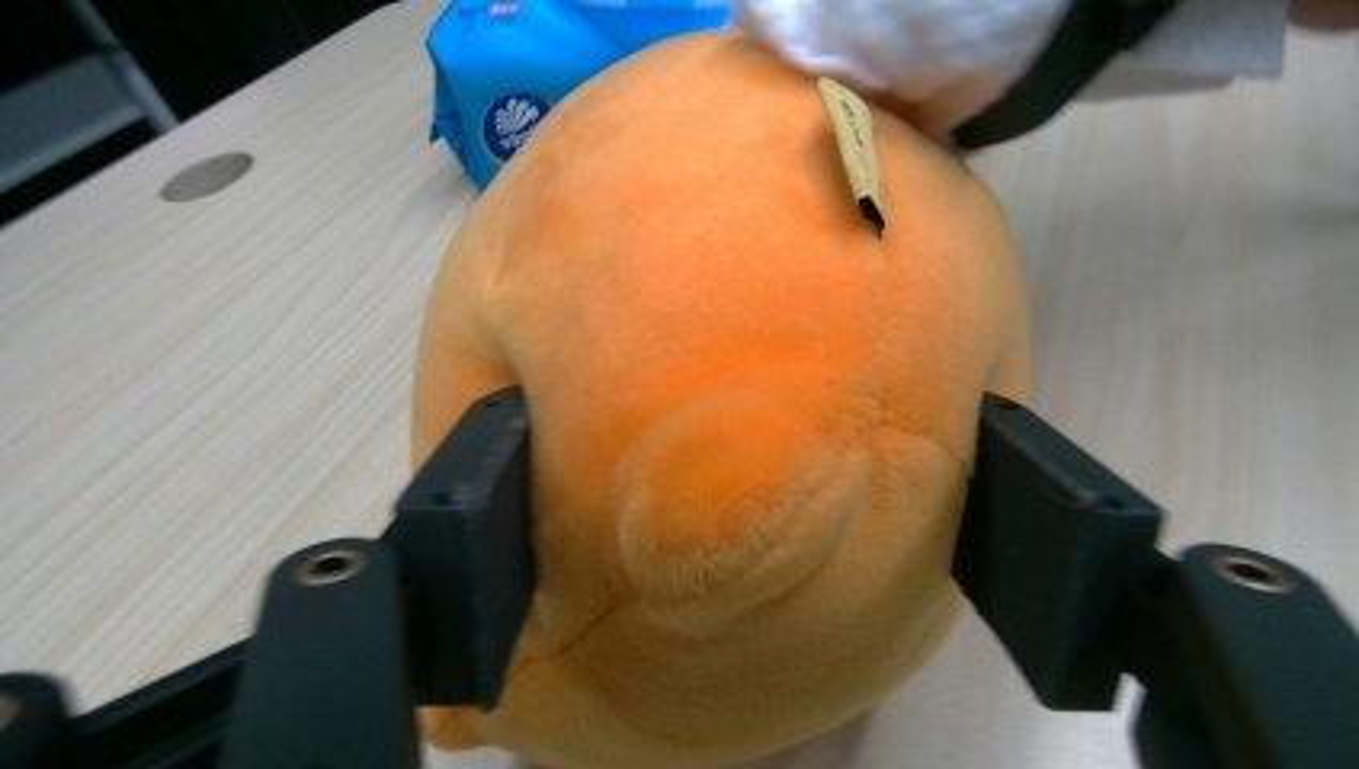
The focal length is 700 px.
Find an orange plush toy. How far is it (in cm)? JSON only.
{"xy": [751, 347], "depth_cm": 7.4}
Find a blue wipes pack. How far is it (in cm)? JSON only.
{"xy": [517, 49], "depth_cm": 26.8}
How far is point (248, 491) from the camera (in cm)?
21.4
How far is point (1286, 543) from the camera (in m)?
0.16
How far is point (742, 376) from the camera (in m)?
0.07
